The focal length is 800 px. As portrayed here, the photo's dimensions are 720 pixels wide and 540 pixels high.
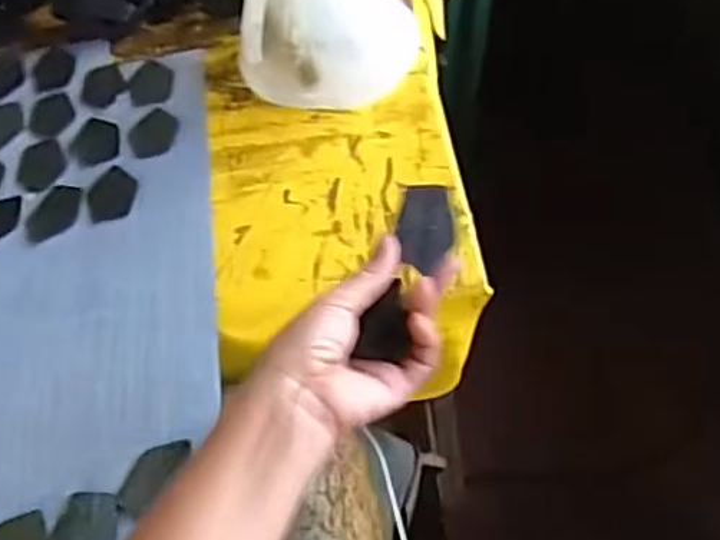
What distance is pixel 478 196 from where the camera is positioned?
1.562m

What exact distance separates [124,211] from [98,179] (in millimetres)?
41

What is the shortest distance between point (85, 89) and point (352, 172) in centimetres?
27.0

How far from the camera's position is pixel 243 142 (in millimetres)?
671

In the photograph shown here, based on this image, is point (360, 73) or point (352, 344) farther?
point (360, 73)

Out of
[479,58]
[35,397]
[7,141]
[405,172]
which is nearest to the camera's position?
[35,397]

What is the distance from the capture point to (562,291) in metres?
1.451

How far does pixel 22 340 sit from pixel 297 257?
201mm

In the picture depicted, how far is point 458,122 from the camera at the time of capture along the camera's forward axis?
148.5 centimetres

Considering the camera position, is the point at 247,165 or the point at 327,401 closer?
the point at 327,401

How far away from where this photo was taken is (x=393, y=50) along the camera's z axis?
69.0cm

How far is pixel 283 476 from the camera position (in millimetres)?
369

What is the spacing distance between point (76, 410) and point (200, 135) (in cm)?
26.1

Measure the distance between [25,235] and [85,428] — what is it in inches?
7.52

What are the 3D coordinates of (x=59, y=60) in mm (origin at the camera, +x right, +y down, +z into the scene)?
(-277, -194, 757)

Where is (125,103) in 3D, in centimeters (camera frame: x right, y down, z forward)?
(-20.5, -14.6, 71.7)

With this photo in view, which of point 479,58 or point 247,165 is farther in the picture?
point 479,58

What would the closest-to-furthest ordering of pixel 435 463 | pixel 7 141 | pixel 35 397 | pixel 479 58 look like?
pixel 35 397
pixel 7 141
pixel 435 463
pixel 479 58

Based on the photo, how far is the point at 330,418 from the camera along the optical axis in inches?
15.11

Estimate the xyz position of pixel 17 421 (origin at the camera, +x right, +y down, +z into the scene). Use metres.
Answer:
(-0.220, 0.098, 0.527)

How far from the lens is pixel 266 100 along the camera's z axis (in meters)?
0.701

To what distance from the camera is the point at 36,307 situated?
1.941ft

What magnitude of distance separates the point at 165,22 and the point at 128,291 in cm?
31.3
